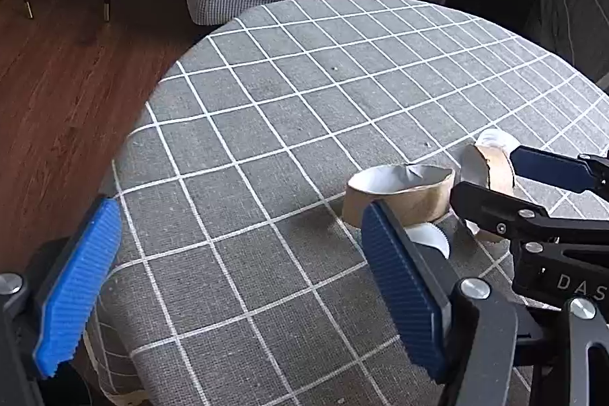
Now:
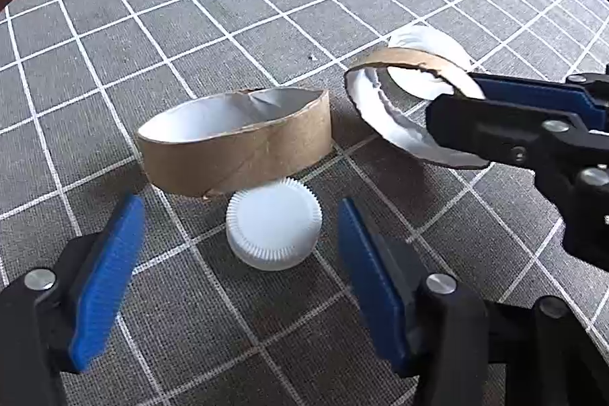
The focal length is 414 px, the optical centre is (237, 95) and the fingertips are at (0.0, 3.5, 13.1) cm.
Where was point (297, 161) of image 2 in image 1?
[436, 212]
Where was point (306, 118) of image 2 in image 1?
[445, 186]
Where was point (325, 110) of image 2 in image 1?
[451, 182]
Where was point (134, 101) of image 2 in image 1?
[314, 162]
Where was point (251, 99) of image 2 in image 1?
[406, 171]
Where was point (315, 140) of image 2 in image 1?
[446, 200]
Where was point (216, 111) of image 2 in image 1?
[386, 176]
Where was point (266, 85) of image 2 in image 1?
[403, 161]
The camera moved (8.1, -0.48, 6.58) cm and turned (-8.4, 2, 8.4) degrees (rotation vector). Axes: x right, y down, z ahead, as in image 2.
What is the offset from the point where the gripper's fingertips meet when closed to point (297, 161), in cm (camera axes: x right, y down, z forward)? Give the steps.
Match in image 1: (436, 212)
Lens distortion: too large to triangulate
Estimated depth: about 13.2 cm
Right of the camera = (x - centre x) * depth / focal length = (297 - 237) * 13.2 / 414 = 1.9 cm
Down from the camera = (y - centre y) * depth / focal length = (161 - 95) * 13.2 / 414 = 2.1 cm
Offset = (right, down, depth) - fingertips = (1.9, 2.1, 13.2) - (0.0, 3.5, 13.1) = (1.9, -1.4, 0.1) cm
Would the fingertips close on that exact spot? maybe
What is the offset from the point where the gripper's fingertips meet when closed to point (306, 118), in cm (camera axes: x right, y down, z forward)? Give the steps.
Match in image 1: (445, 186)
Lens distortion: too large to triangulate
Estimated depth: about 13.0 cm
Right of the camera = (x - centre x) * depth / focal length = (306 - 237) * 13.0 / 414 = 2.2 cm
Down from the camera = (y - centre y) * depth / focal length = (118 - 95) * 13.0 / 414 = 0.7 cm
Offset = (right, down, depth) - fingertips = (2.2, 0.7, 13.0) - (0.0, 3.5, 13.1) = (2.2, -2.8, -0.1) cm
Would the fingertips close on that exact spot? no
